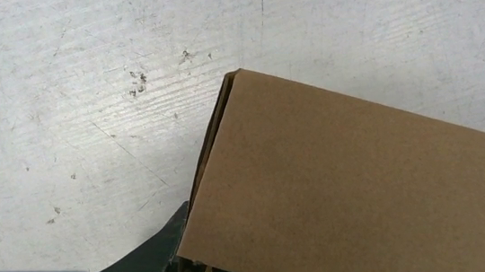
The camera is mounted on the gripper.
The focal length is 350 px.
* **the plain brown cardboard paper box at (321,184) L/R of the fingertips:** Right
